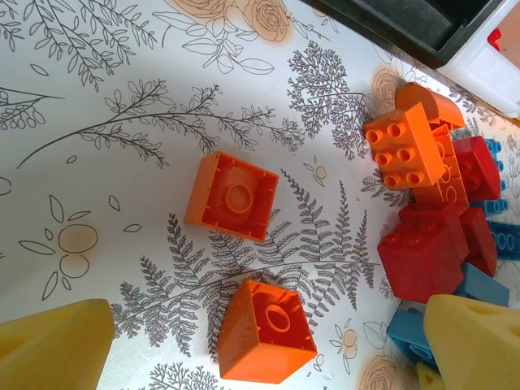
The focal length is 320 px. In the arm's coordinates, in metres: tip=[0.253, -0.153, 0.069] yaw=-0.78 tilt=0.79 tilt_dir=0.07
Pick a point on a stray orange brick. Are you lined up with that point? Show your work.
Stray orange brick: pixel (231, 199)
Going straight down, the gripper lands at: (198, 285)
Offset right in the picture ≈ 0.009 m
Offset up in the picture ≈ 0.037 m
Picture right, in the arm's axes = (cos(yaw), sin(yaw)) = (cos(-0.78), sin(-0.78)) = (0.711, -0.703)
Picture up, in the arm's axes = (-sin(yaw), cos(yaw)) = (0.703, 0.711)
Move = offset right · picture right + offset up · picture up = 0.009 · (0.711, -0.703) + 0.037 · (0.703, 0.711) = (0.032, 0.020) m
Target = tip + move = (0.253, -0.153) + (0.032, 0.020) = (0.285, -0.133) m
Distance to move = √(0.032² + 0.020²) = 0.038 m
Lined up (within 0.02 m)? 0.038 ≥ 0.02, so no
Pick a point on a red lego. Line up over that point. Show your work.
Red lego: pixel (483, 256)
Going straight down, the gripper lands at: (198, 285)
Offset right in the picture ≈ 0.192 m
Offset up in the picture ≈ 0.003 m
Picture right, in the arm's axes = (cos(yaw), sin(yaw)) = (cos(-0.78), sin(-0.78)) = (0.711, -0.703)
Picture up, in the arm's axes = (-sin(yaw), cos(yaw)) = (0.703, 0.711)
Move = offset right · picture right + offset up · picture up = 0.192 · (0.711, -0.703) + 0.003 · (0.703, 0.711) = (0.139, -0.133) m
Target = tip + move = (0.253, -0.153) + (0.139, -0.133) = (0.392, -0.286) m
Distance to move = √(0.139² + (-0.133)²) = 0.192 m
Already lined up (within 0.02 m)? 0.192 ≥ 0.02, so no
